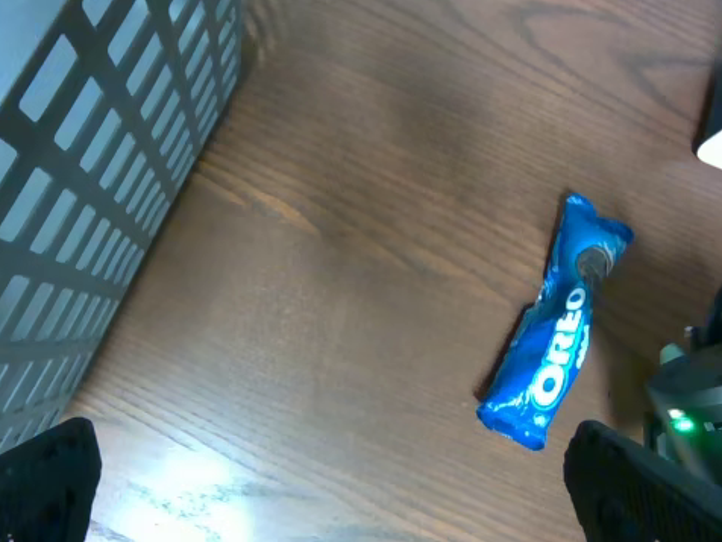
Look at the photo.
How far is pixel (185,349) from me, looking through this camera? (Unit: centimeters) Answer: 35.0 centimeters.
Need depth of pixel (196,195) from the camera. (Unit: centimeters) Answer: 36.9 centimeters.
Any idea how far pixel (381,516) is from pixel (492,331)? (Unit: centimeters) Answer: 16.1 centimeters.
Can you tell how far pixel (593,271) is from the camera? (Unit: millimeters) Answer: 368 millimeters.
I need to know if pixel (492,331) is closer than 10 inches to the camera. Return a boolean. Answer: False
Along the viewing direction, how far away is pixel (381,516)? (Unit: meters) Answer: 0.355 meters.
